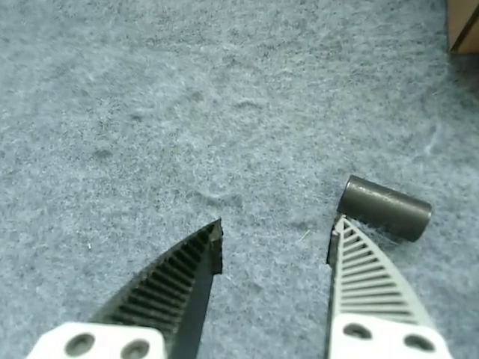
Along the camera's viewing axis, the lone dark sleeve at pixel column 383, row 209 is 14 cm out.
